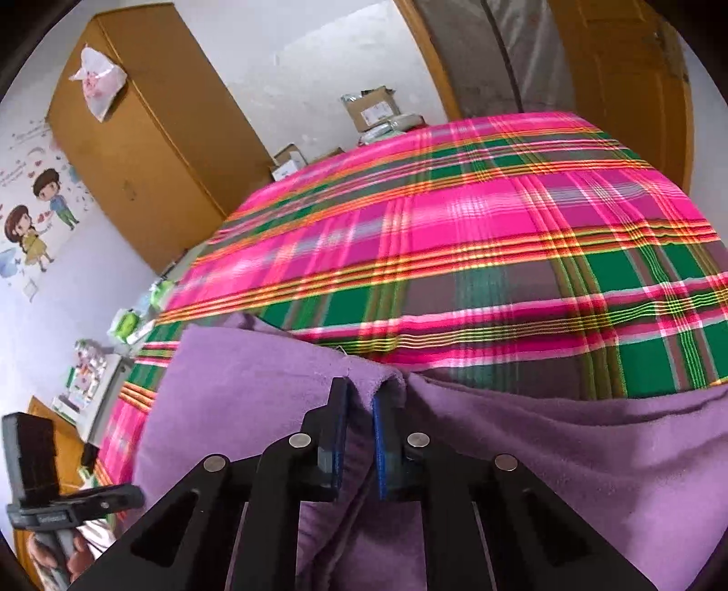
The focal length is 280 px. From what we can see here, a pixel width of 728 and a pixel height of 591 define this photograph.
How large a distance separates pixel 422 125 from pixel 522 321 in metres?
1.15

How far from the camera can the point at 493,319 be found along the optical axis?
0.15m

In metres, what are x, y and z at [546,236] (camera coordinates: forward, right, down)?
(0.174, 0.139, -0.057)

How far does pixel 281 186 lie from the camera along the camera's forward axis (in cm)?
55.3

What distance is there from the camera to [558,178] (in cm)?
21.0

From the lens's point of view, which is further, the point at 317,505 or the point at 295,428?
the point at 295,428

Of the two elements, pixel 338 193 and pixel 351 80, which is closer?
pixel 338 193

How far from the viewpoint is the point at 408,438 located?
2.99 inches

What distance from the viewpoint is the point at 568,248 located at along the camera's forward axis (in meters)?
0.16

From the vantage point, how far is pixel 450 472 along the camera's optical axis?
0.201 ft

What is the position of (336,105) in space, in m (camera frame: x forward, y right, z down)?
(1.097, -0.127, -1.003)

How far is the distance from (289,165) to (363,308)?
136.2cm

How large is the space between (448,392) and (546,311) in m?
0.08

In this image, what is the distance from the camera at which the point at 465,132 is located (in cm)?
37.9

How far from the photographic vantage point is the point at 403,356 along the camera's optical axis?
16.6 centimetres

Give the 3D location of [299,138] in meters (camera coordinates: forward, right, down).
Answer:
(1.264, -0.334, -0.919)

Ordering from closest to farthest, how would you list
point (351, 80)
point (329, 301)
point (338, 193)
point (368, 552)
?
point (368, 552) → point (329, 301) → point (338, 193) → point (351, 80)

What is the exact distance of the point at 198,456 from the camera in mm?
137

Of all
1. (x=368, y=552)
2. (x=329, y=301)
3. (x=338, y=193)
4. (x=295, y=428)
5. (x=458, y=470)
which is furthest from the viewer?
(x=338, y=193)

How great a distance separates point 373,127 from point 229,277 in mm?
1056

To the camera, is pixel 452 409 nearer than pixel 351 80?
Yes

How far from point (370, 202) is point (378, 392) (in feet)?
0.87

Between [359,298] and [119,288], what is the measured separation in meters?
1.72
